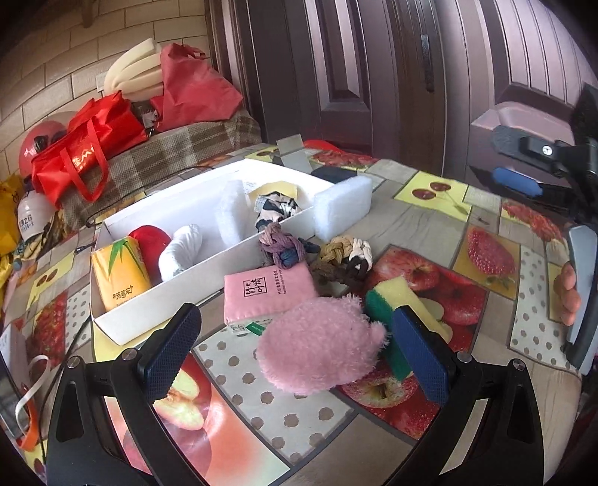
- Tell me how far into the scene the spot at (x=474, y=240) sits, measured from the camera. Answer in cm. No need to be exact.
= 21
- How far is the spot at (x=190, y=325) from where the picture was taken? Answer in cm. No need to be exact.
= 9
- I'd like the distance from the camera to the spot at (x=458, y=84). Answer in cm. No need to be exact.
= 37
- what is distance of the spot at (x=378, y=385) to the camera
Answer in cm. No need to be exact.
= 12
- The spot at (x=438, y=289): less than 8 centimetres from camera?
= No.
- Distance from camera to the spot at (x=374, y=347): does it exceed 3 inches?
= Yes.
